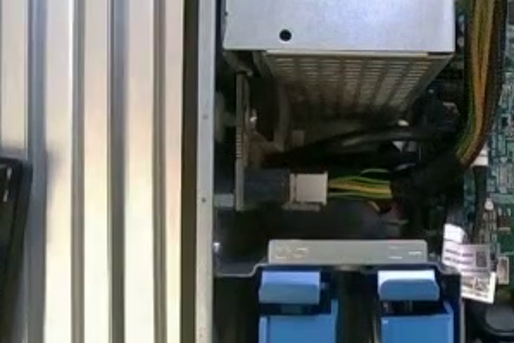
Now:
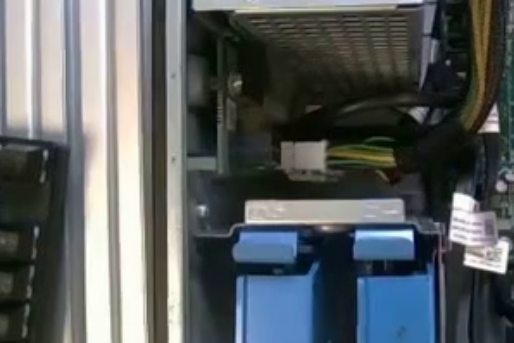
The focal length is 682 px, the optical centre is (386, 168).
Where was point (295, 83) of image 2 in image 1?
[290, 112]
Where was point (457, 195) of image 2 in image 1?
[448, 226]
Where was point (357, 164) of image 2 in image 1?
[354, 196]
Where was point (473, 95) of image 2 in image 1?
[470, 131]
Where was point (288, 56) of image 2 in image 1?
[293, 88]
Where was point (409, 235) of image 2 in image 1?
[431, 275]
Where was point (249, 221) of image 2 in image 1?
[272, 261]
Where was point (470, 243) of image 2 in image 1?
[461, 274]
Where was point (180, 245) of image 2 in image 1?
[208, 287]
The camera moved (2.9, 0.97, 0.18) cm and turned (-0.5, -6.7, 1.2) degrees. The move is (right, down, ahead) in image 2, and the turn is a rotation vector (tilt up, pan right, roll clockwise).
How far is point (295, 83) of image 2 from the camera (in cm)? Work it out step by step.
In image 1: (290, 112)
Lens distortion: small
Corrected for the turn = (290, 112) rotated by (0.5, 6.7, -1.2) degrees = (369, 108)
Parallax in x = 369 - 295 = 74 px
Pixels from centre = 369 - 386 = -17 px
Depth = (focal length * move right - pixels from centre * move ahead) / parallax = (682 * 2.9 - (-17) * 0.18) / 74 = (1977.8 - (-3.06)) / 74 = 1980.86 / 74 = 26.8 cm
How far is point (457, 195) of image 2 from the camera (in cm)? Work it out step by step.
In image 1: (448, 226)
Lens distortion: small
Corrected for the turn = (448, 226) rotated by (0.5, 6.7, -1.2) degrees = (531, 219)
Parallax in x = 531 - 457 = 74 px
Pixels from centre = 531 - 386 = 145 px
Depth = (focal length * move right - pixels from centre * move ahead) / parallax = (682 * 2.9 - 145 * 0.18) / 74 = (1977.8 - 26.1) / 74 = 1951.7 / 74 = 26.4 cm
